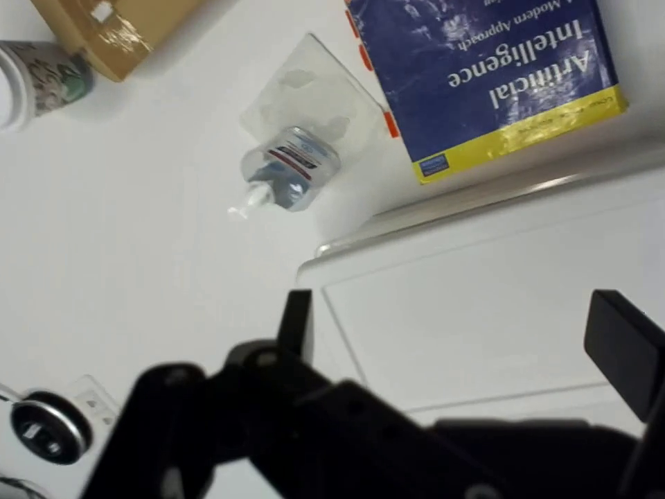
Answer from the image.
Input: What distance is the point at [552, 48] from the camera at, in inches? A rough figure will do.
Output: 16
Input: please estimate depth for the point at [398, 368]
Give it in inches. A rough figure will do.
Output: 19
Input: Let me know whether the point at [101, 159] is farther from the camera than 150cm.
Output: No.
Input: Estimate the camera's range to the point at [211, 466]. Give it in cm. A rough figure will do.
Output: 12
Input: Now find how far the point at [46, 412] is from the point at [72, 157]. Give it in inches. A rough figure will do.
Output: 18
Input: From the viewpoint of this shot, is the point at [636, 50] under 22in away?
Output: Yes.
